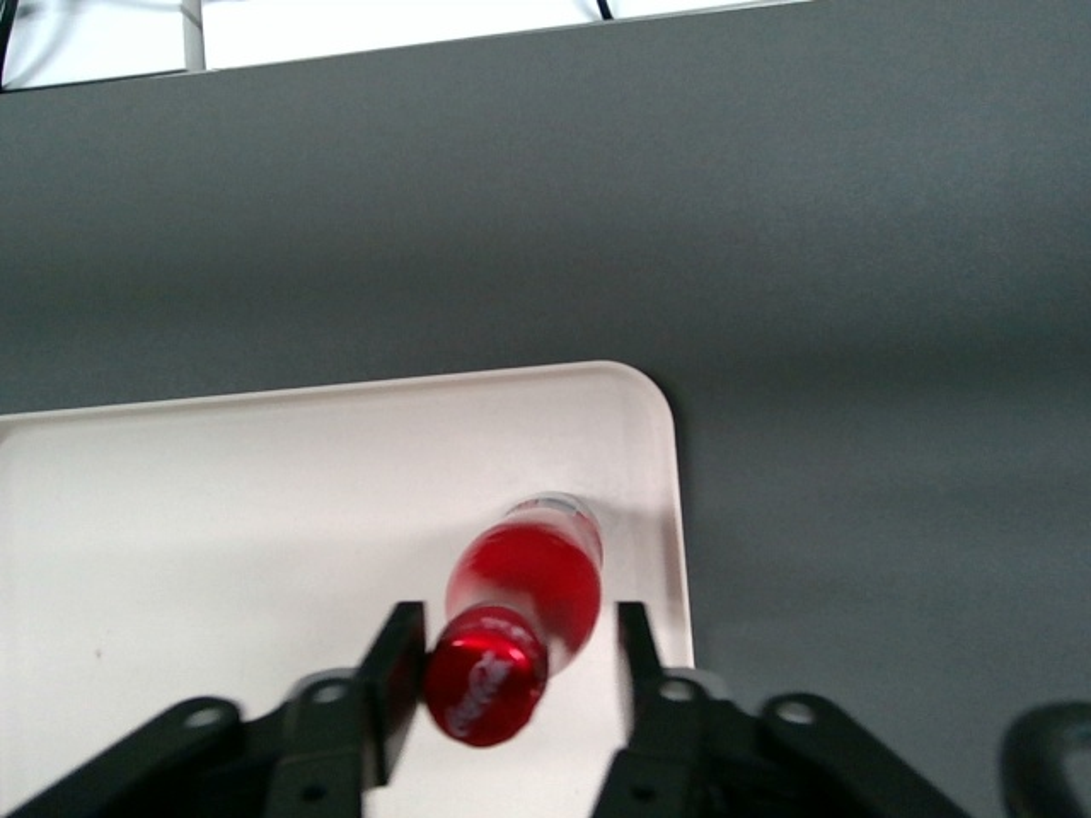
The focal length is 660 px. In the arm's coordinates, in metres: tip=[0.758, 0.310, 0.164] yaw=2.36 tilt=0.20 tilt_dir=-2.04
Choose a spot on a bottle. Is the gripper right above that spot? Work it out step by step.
Bottle: pixel (524, 588)
Going straight down, the gripper lands at: (512, 635)
Gap right in the image ≈ 0.000 m
Gap up in the image ≈ 0.004 m
Image right, in the arm's axes = (cos(yaw), sin(yaw)) = (cos(2.36), sin(2.36)) = (-0.710, 0.704)
Image up, in the arm's axes = (-sin(yaw), cos(yaw)) = (-0.704, -0.710)
Move = gap right × image right + gap up × image up = 0.000 × (-0.710, 0.704) + 0.004 × (-0.704, -0.710) = (-0.003, -0.003) m
Target = tip + move = (0.758, 0.310) + (-0.003, -0.003) = (0.755, 0.307) m
Length of the move = √((-0.003)² + (-0.003)²) = 0.004 m
Lined up (within 0.02 m)? 0.004 < 0.02, so yes
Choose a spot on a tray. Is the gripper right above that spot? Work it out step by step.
Tray: pixel (207, 546)
Going straight down, the gripper lands at: (512, 635)
Gap right in the image ≈ -0.183 m
Gap up in the image ≈ -0.004 m
Image right, in the arm's axes = (cos(yaw), sin(yaw)) = (cos(2.36), sin(2.36)) = (-0.710, 0.704)
Image up, in the arm's axes = (-sin(yaw), cos(yaw)) = (-0.704, -0.710)
Move = gap right × image right + gap up × image up = -0.183 × (-0.710, 0.704) + (-0.004) × (-0.704, -0.710) = (0.133, -0.126) m
Target = tip + move = (0.758, 0.310) + (0.133, -0.126) = (0.891, 0.184) m
Length of the move = √(0.133² + (-0.126)²) = 0.183 m
Lined up (within 0.02 m)? 0.183 ≥ 0.02, so no
